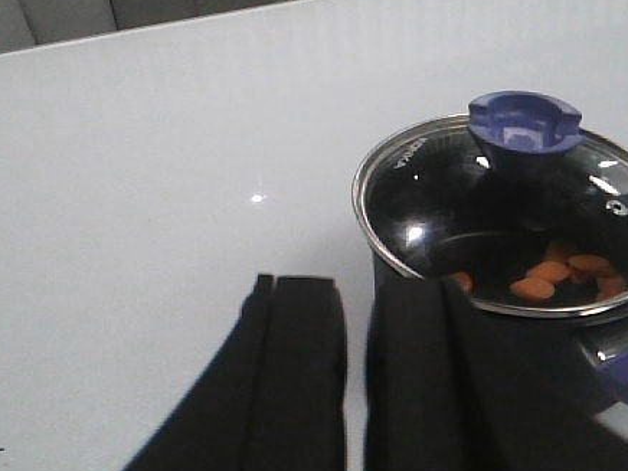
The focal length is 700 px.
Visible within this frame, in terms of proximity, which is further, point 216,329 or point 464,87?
point 464,87

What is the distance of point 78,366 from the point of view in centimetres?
43.3

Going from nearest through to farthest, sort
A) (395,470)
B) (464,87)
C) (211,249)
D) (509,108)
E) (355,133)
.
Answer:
1. (395,470)
2. (509,108)
3. (211,249)
4. (355,133)
5. (464,87)

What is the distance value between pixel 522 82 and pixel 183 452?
2.075 feet

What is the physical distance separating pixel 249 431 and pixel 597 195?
0.342 metres

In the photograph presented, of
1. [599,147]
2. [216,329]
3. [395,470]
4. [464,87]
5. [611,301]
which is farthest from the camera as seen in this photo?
[464,87]

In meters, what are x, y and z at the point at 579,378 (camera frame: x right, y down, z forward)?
(0.122, 0.065, 0.327)

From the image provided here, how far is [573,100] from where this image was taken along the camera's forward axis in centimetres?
61.8

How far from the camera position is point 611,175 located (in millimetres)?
385

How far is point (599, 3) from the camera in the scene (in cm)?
77.4

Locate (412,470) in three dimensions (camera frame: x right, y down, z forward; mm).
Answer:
(11, 25, 79)

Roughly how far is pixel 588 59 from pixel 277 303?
656 millimetres

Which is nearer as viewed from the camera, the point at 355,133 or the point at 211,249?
the point at 211,249

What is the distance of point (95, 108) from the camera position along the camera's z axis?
0.676m

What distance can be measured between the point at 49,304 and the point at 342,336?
41.4 cm

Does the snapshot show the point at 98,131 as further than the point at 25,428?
Yes

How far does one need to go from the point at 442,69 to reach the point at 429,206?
34.5 centimetres

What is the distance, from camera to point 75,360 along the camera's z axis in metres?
0.436

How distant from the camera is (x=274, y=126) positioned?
2.053 ft

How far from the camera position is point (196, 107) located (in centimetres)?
66.3

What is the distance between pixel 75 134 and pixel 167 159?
0.104 m

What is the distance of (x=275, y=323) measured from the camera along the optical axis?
10.0cm

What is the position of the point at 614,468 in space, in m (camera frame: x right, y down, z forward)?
(0.029, 0.022, 0.070)
